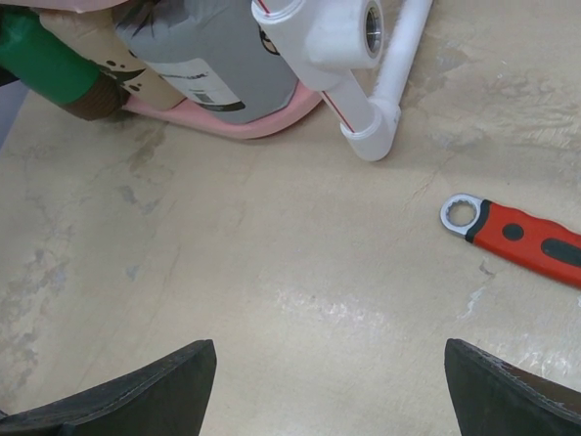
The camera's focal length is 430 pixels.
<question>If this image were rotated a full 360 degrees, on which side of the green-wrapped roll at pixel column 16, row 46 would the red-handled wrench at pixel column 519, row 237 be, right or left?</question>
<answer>right</answer>
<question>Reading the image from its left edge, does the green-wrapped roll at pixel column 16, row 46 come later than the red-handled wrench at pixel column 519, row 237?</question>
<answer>no</answer>
